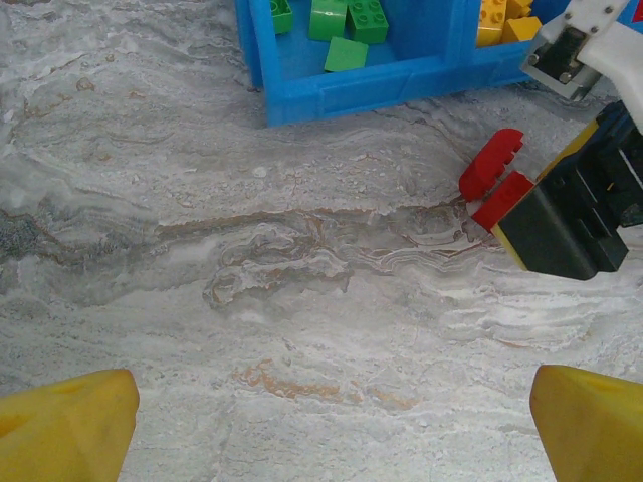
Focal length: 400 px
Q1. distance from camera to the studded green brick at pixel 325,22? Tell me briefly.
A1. Estimated at 35.0 cm.

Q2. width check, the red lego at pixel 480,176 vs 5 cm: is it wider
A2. No.

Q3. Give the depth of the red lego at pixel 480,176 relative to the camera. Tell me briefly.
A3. I'd estimate 29.9 cm.

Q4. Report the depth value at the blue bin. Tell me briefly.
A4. Somewhere near 30.0 cm.

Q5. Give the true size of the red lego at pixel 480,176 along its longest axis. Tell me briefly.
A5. 6.7 cm end to end.

